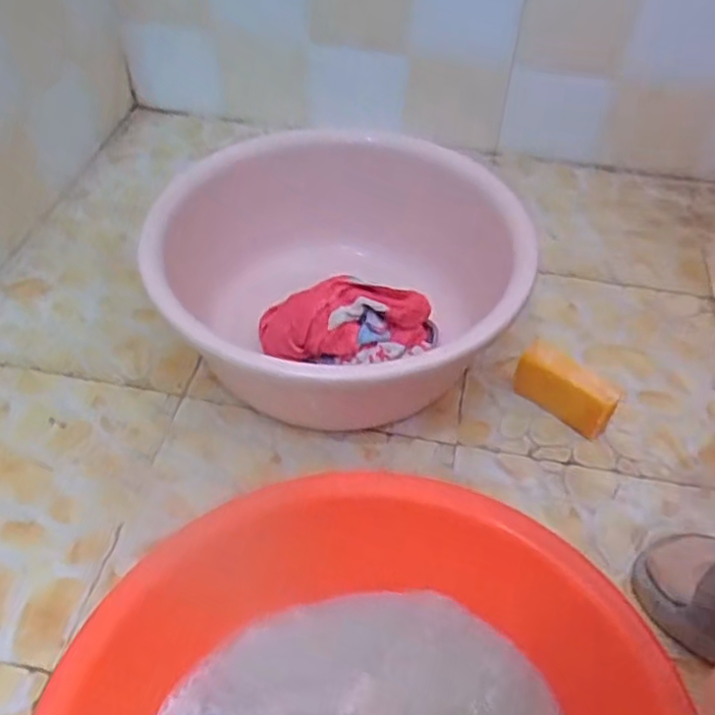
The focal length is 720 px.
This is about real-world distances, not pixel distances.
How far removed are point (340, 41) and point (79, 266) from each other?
1.676ft

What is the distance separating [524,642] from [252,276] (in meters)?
0.511

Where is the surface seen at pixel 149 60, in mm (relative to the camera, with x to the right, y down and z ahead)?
(-317, -452, 1097)

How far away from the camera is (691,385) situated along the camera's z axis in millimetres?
806

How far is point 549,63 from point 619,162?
18.5 cm

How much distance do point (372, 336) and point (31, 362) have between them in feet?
1.240

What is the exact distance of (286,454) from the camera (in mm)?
730

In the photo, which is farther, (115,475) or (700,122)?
(700,122)

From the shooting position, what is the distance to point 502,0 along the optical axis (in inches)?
38.00

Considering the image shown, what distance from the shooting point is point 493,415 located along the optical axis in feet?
2.543

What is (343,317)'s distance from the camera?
748 mm

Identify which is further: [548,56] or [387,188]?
[548,56]

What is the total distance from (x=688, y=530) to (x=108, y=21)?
0.980 m

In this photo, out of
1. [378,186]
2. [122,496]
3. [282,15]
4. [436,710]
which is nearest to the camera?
[436,710]

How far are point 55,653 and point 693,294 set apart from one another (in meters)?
0.810

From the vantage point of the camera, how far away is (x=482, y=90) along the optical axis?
1185mm

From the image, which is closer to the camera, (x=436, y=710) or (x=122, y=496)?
(x=436, y=710)

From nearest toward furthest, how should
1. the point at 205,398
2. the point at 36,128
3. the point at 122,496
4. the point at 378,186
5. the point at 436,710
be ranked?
the point at 436,710
the point at 122,496
the point at 205,398
the point at 378,186
the point at 36,128

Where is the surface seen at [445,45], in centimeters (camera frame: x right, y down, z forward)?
(13.3, -47.0, 108.5)

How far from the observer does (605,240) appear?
96.6cm

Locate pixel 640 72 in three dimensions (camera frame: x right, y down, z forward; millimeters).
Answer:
(423, -426, 1079)

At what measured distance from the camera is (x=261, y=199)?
0.839 m

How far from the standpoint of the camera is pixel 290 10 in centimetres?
103.2
